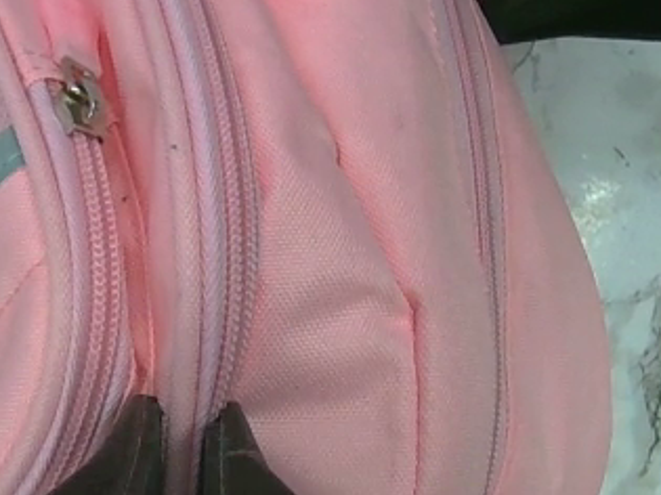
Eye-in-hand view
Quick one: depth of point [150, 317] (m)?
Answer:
It's about 0.139 m away.
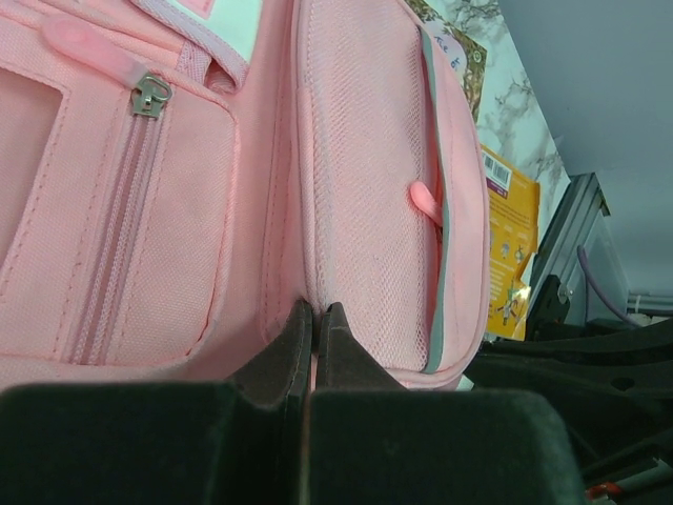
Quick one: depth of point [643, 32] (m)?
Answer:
It's about 0.481 m away.
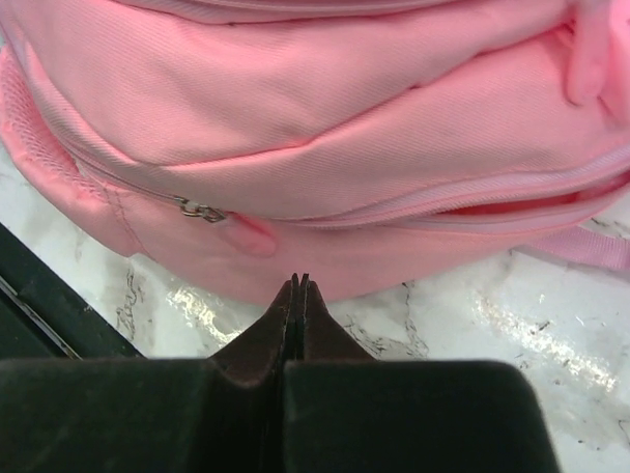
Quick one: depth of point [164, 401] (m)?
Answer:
It's about 0.032 m away.
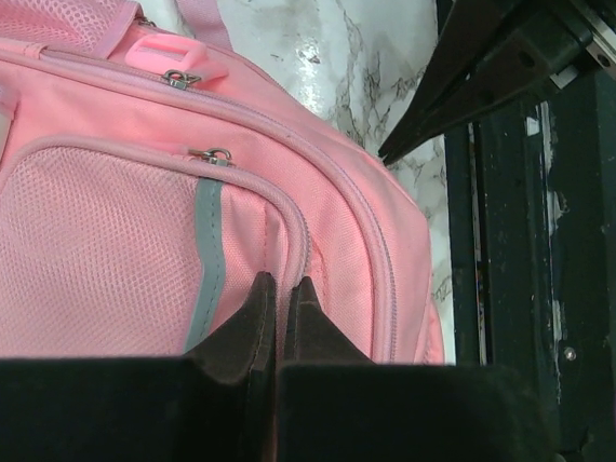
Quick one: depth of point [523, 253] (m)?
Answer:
It's about 0.370 m away.
